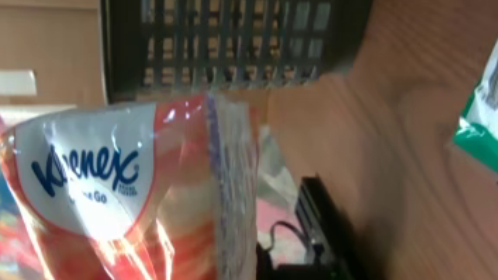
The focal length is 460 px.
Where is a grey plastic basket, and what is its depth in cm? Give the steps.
Location: (221, 20)
Edges: (101, 28), (363, 28)
Span in pixels = 363 - 101 = 262 px
Physical span ~ 27.7 cm
Depth = focal length * physical span / span in pixels = 460 * 27.7 / 262 = 48.6 cm
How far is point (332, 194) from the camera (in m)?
0.577
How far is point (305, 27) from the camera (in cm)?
47.9
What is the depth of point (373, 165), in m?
0.466
